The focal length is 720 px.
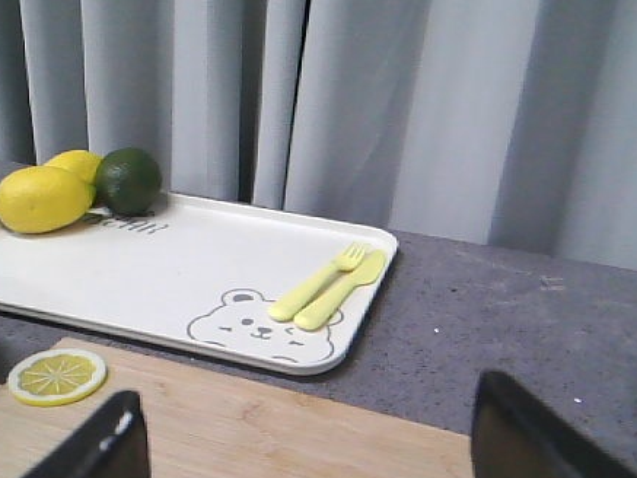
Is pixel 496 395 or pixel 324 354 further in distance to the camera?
pixel 324 354

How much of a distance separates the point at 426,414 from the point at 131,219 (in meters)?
0.394

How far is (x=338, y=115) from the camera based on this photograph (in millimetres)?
753

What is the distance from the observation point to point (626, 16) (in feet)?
2.197

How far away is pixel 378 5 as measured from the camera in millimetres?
714

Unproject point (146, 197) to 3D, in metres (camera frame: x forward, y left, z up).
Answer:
(0.723, 0.174, 0.042)

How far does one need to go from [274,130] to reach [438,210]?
0.198m

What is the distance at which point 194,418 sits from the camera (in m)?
0.430

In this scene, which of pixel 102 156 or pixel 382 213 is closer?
pixel 102 156

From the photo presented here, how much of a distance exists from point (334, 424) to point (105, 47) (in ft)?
1.787

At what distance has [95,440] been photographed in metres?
0.093

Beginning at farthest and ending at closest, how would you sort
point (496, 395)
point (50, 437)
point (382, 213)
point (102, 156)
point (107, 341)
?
point (382, 213) > point (102, 156) > point (107, 341) > point (50, 437) > point (496, 395)

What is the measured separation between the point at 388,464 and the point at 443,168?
16.77 inches

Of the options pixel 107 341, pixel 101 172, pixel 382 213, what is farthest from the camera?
pixel 382 213

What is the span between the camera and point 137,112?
2.775ft

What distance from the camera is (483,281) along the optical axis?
0.664 m

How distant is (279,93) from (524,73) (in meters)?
0.244

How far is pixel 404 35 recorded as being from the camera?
740 millimetres

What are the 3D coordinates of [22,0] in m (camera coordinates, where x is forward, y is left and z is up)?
(0.818, 0.338, 0.272)

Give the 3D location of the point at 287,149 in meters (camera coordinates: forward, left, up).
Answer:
(0.778, 0.033, 0.097)

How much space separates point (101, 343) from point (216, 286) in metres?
0.120

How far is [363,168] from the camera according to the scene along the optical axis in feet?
2.617

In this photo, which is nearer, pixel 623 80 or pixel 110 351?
pixel 110 351
